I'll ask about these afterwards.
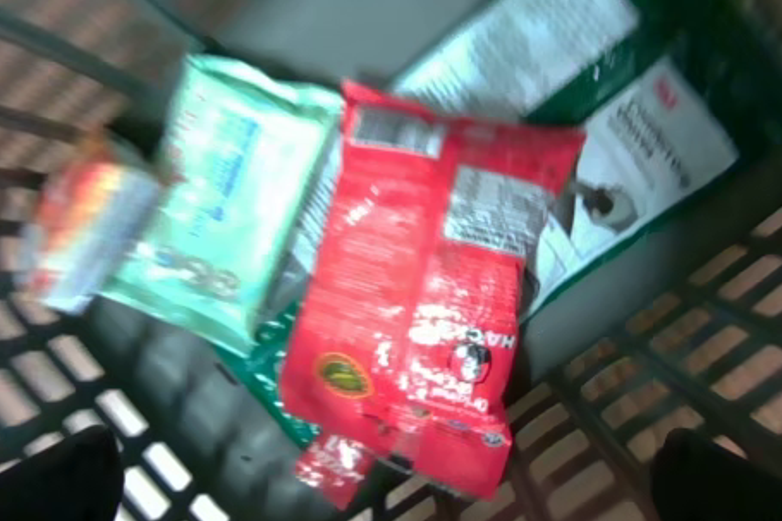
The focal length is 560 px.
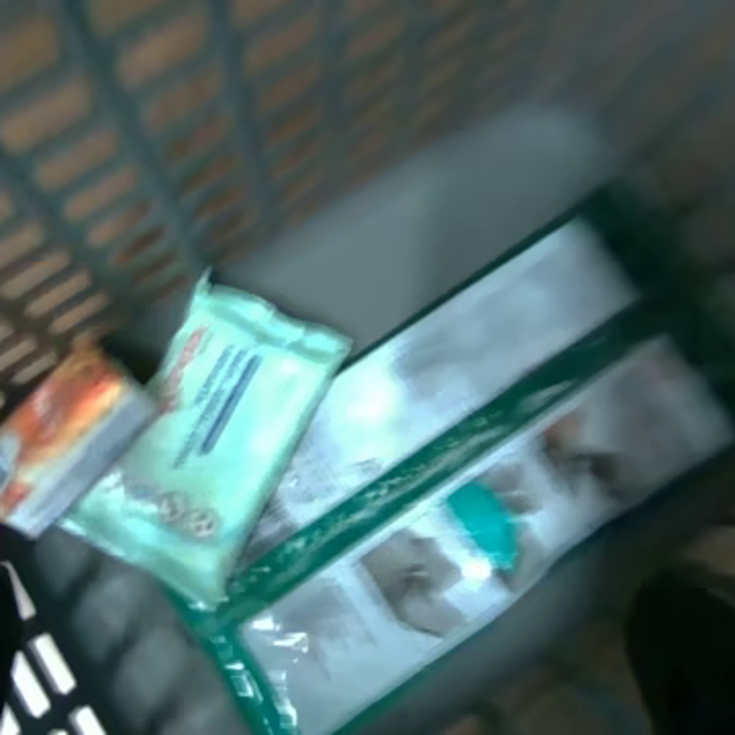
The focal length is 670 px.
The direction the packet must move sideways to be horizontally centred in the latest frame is right.
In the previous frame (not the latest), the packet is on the left.
